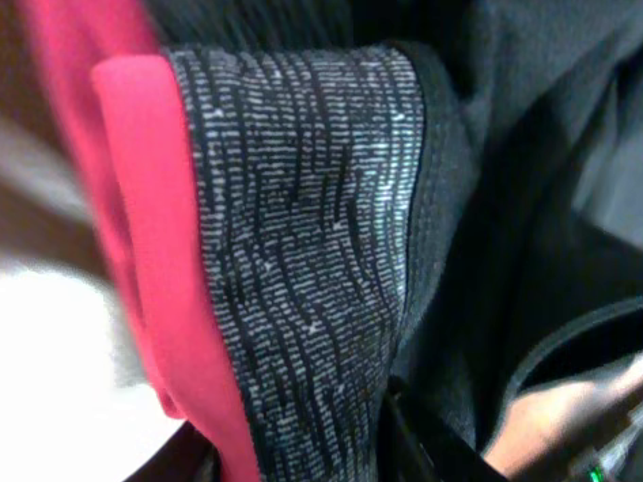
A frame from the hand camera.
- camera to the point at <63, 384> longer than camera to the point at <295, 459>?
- yes
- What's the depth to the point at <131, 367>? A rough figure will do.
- ~116 mm
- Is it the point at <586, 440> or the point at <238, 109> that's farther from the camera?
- the point at <586, 440>
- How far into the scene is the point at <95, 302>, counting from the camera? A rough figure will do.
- ~102 mm
